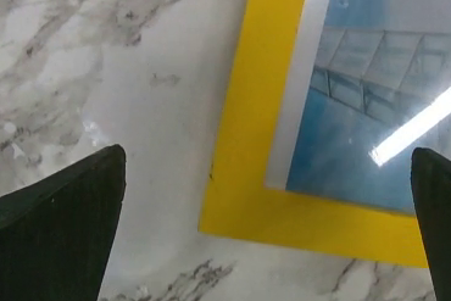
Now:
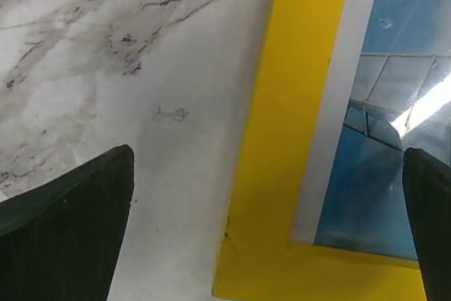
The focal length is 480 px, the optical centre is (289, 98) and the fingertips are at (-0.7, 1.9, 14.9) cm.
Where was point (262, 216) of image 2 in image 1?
[241, 162]
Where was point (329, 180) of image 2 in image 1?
[298, 136]
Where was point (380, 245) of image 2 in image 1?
[343, 193]
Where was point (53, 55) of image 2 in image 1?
[66, 27]
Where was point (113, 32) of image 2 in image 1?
[119, 9]
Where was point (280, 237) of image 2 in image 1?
[256, 184]
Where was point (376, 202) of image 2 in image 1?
[337, 155]
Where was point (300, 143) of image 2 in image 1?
[273, 99]
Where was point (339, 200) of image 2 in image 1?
[306, 153]
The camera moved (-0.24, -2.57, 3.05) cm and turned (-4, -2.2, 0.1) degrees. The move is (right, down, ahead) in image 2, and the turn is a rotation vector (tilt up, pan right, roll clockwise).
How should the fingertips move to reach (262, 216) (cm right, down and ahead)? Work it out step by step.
In image 1: (241, 162)
Lens distortion: small
Corrected for the turn = (241, 162) rotated by (4, 2.2, -0.1) degrees = (260, 128)
Disparity in y = 128 − 216 = -88 px
Pixels from centre = 128 − 98 = 30 px
Depth = (focal length × move down − pixels from centre × move ahead) / disparity = (480 × (-2.57) − 30 × 3.05) / (-88) = (-1233.6 − 91.5) / (-88) = -1325.1 / (-88) = 15.1 cm
Right of the camera = (x − centre x) × depth / focal length = (262 − 289) × 15.1 / 480 = -0.8 cm
Down from the camera = (y − centre y) × depth / focal length = (216 − 98) × 15.1 / 480 = 3.7 cm
Offset = (right, down, depth) − fingertips = (-0.8, 3.7, 15.1) − (-0.7, 1.9, 14.9) = (-0.1, 1.8, 0.2) cm
Would closing now pinch that exact spot? maybe
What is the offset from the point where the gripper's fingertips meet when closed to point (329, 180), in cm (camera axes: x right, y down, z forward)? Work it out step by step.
In image 1: (298, 136)
Lens distortion: small
Corrected for the turn = (298, 136) rotated by (4, 2.2, -0.1) degrees = (316, 102)
Disparity in y = 102 − 180 = -78 px
Pixels from centre = 102 − 98 = 4 px
Depth = (focal length × move down − pixels from centre × move ahead) / disparity = (480 × (-2.57) − 4 × 3.05) / (-78) = (-1233.6 − 12.2) / (-78) = -1245.8 / (-78) = 16.0 cm
Right of the camera = (x − centre x) × depth / focal length = (329 − 289) × 16.0 / 480 = 1.3 cm
Down from the camera = (y − centre y) × depth / focal length = (180 − 98) × 16.0 / 480 = 2.7 cm
Offset = (right, down, depth) − fingertips = (1.3, 2.7, 16.0) − (-0.7, 1.9, 14.9) = (2.0, 0.8, 1.1) cm
Would closing now pinch that exact spot? maybe
